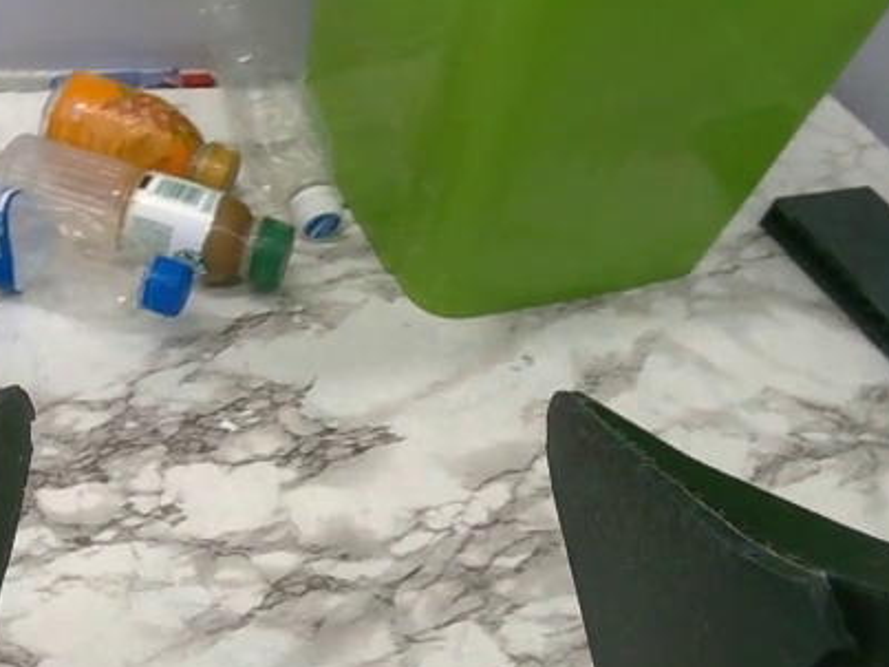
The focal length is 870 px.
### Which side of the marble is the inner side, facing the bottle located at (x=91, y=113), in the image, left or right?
left

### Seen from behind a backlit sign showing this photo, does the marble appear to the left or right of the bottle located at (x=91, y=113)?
left

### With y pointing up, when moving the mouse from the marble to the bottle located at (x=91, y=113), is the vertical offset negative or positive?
positive

